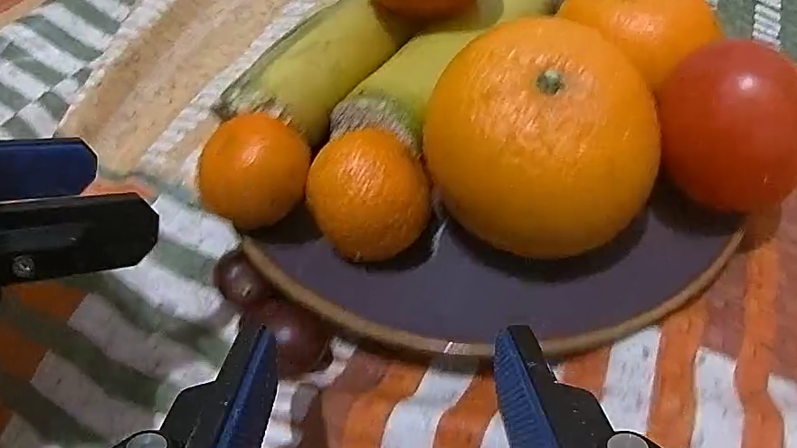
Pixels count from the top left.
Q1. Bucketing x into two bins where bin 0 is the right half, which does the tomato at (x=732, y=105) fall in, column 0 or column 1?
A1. Column 0.

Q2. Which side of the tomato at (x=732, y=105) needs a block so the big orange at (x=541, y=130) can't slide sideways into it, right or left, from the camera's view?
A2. Left.

